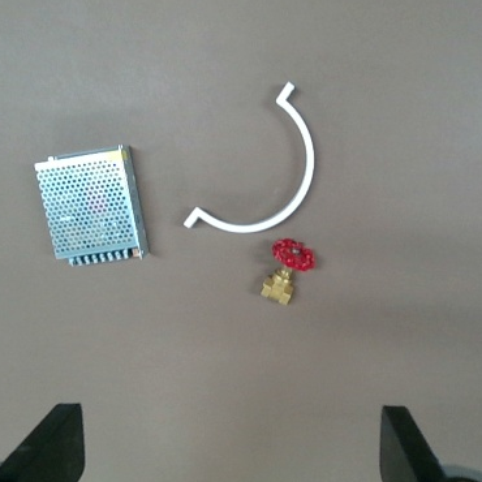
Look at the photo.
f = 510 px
Measured from the camera, the red-handled brass valve at (295, 257) is 22.4 inches away.
Measured from the camera, the perforated metal box is 22.1 inches away.
Measured from the camera, the white curved clip is 22.7 inches away.
The span of the perforated metal box from edge to edge is 4.1 inches.
The segment joining the perforated metal box at (86, 188) and the red-handled brass valve at (295, 257) has a length of 9.6 inches.
